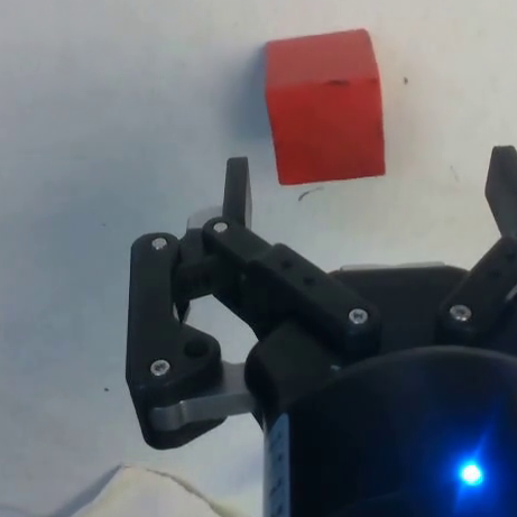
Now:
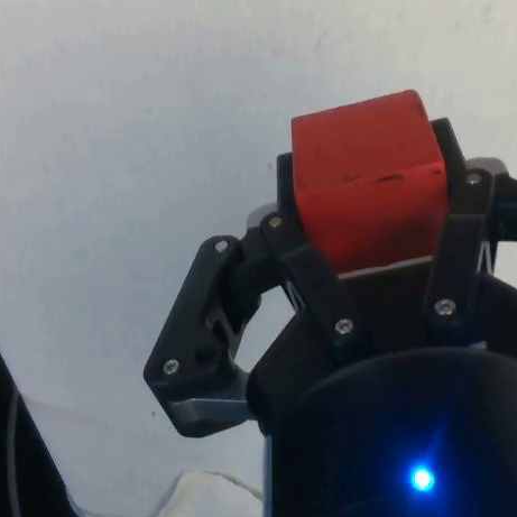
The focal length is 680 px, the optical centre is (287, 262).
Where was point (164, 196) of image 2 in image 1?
[238, 90]
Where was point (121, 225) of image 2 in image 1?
[158, 120]
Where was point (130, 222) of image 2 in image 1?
[174, 118]
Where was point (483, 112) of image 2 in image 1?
out of view
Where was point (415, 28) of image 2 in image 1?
out of view
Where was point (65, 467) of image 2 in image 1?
out of view
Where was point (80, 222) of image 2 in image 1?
[96, 101]
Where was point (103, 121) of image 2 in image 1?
out of view
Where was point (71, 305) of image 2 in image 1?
[40, 222]
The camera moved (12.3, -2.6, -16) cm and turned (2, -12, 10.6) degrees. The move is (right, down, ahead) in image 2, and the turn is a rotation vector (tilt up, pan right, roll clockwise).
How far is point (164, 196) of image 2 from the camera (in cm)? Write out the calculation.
Match in image 1: (238, 90)
Lens distortion: small
Without the rotation = (238, 90) rotated by (-2, 12, -10.6) degrees = (351, 113)
Shift in x = 351 − 164 = 187 px
Pixels from centre = 351 − 287 = 64 px
Depth = (focal length × move right − pixels from centre × move ahead) / shift = (680 × 12.3 − 64 × (-16)) / 187 = (8364 − (-1024)) / 187 = 9388 / 187 = 50.2 cm
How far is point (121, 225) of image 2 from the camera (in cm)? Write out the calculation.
Match in image 1: (158, 120)
Lens distortion: small
Without the rotation = (158, 120) rotated by (-2, 12, -10.6) degrees = (280, 160)
Shift in x = 280 − 121 = 159 px
Pixels from centre = 280 − 287 = -7 px
Depth = (focal length × move right − pixels from centre × move ahead) / shift = (680 × 12.3 − (-7) × (-16)) / 159 = (8364 − 112) / 159 = 8252 / 159 = 51.9 cm
